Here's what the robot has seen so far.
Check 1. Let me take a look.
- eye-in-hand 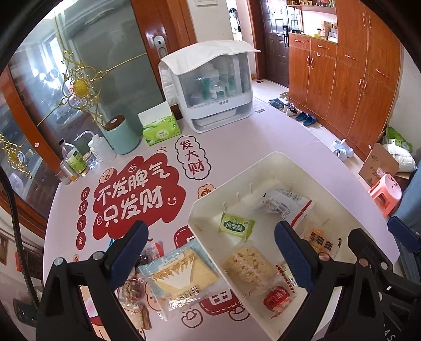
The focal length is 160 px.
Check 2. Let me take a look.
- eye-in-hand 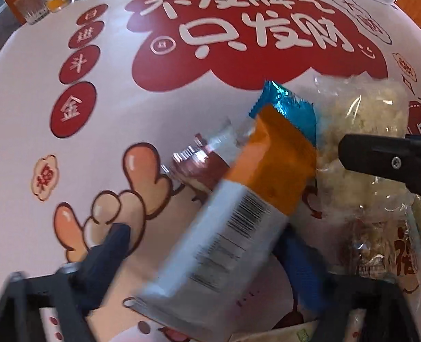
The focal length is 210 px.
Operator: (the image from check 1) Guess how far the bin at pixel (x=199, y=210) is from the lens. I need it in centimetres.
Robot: 30.8 cm
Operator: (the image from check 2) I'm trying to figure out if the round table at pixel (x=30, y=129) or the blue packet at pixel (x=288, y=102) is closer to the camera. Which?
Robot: the blue packet
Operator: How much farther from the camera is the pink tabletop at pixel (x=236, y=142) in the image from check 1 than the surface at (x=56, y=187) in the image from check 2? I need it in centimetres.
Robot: 36.8 cm
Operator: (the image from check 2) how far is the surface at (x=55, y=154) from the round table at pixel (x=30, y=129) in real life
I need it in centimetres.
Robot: 6.0 cm
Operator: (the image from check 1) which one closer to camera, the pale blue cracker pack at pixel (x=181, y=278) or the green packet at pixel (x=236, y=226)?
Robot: the pale blue cracker pack
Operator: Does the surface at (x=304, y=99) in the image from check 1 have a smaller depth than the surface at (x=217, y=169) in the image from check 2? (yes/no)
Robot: no
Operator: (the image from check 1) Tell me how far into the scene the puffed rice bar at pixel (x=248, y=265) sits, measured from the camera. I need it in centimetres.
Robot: 24.8 cm
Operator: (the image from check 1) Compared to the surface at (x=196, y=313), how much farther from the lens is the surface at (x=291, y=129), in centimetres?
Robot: 26.9 cm
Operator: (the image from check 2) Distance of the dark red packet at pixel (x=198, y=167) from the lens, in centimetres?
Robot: 11.9 cm
